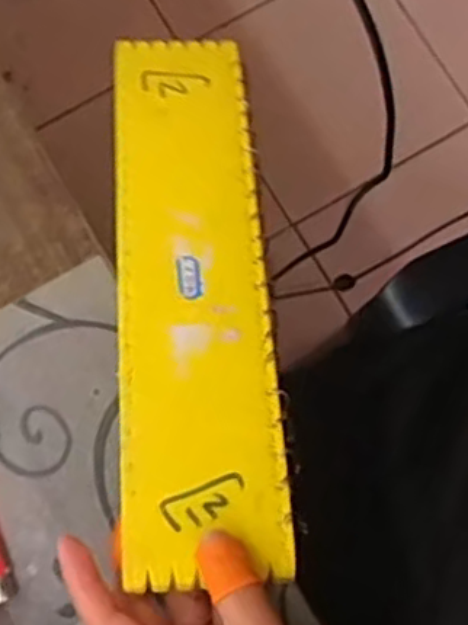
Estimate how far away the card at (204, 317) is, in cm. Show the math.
Edge pixels: (180, 41), (190, 590)
Real size ≈ 30.9 cm
Apparent size = √((190 − 180)² + (590 − 41)²) = 549 px
Focal length ≈ 860 px
Depth = focal length × real size ÷ apparent size = 860 × 30.9 ÷ 549 = 48.4 cm
